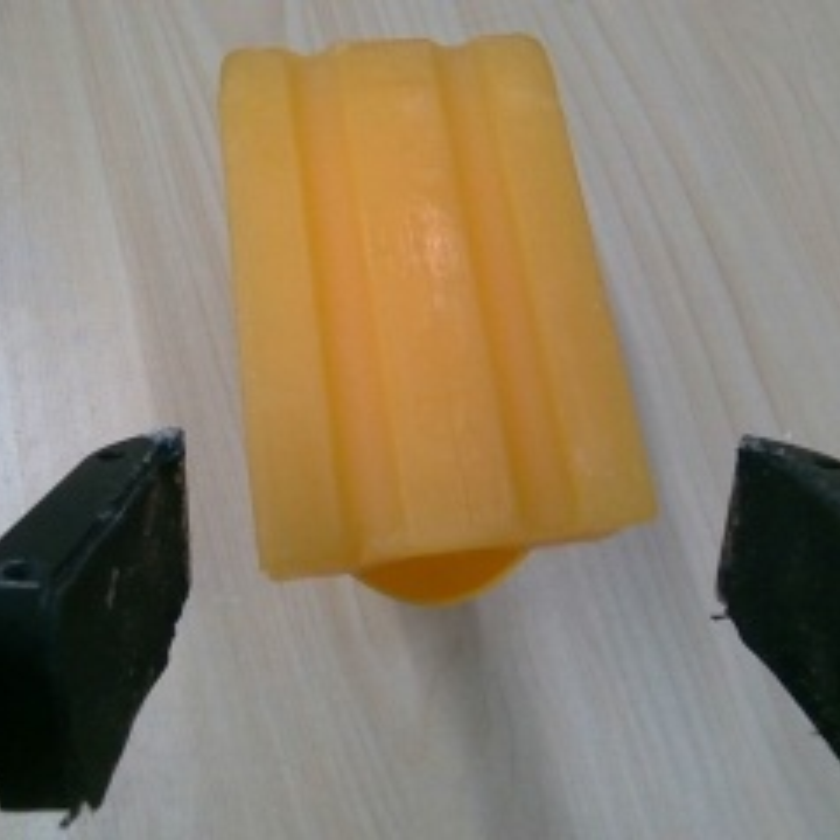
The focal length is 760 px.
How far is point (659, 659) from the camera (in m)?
0.211
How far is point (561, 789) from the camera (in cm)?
20.0
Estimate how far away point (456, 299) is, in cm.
14.4
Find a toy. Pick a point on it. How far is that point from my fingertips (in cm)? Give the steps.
Where the fingertips would meet: pixel (440, 463), depth ≈ 11.2 cm
Toy: pixel (428, 295), depth ≈ 14.4 cm
Ahead = object depth − fingertip depth = 14.4 − 11.2 = 3.2 cm
Right of the fingertips ≈ 0.0 cm
Down from the fingertips ≈ -3.0 cm
Straight-line distance = √(ahead² + right² + down²) = √(3.2² + 0.0² + (-3.0)²) = 4.4 cm
